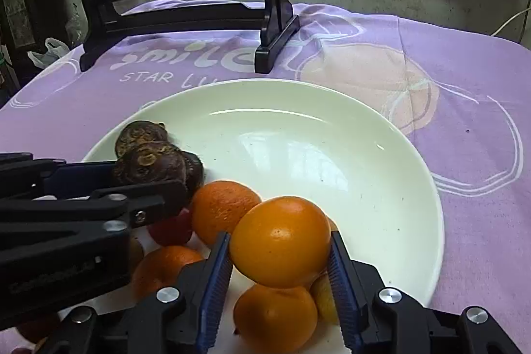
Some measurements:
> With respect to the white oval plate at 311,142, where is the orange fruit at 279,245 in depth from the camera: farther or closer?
closer
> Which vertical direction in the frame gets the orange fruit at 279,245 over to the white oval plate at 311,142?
up
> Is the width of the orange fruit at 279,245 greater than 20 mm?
Yes.
